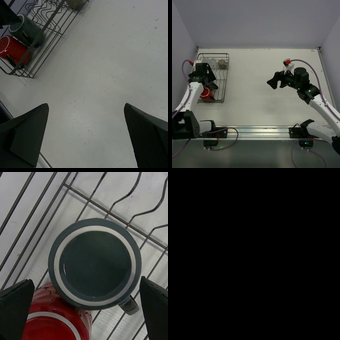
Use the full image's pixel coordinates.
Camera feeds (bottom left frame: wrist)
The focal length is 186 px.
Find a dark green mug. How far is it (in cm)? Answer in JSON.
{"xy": [94, 264], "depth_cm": 16.1}
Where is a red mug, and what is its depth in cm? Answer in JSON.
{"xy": [51, 337], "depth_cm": 16.7}
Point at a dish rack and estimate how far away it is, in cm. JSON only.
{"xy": [130, 224], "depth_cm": 26.4}
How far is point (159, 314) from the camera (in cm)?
10.5
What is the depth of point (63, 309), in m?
0.171
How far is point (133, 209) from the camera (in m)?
0.263
